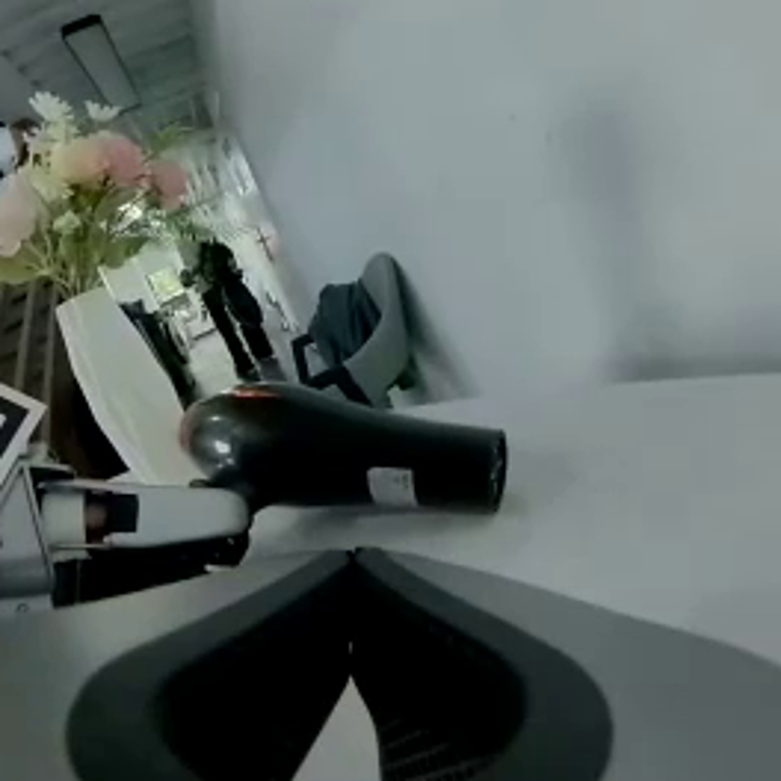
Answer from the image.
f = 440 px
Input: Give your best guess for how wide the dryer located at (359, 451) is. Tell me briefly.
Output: Around 62mm across.
